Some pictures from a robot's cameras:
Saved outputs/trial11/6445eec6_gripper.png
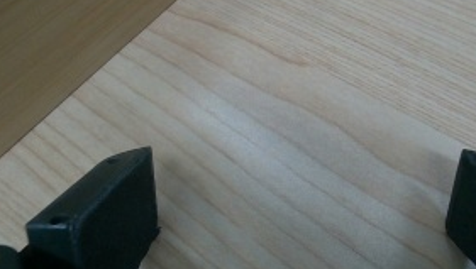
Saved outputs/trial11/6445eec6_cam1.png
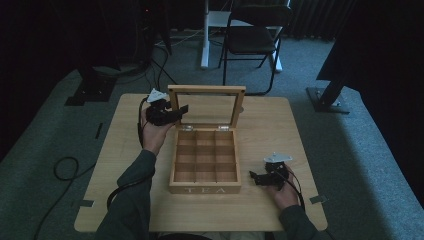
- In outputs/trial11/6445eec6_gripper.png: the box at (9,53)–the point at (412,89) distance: 0.13 m.
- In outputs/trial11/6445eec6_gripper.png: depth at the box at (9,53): 0.12 m.
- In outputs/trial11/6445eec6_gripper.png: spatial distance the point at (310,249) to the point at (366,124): 0.05 m.
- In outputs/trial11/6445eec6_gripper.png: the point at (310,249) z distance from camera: 0.10 m.
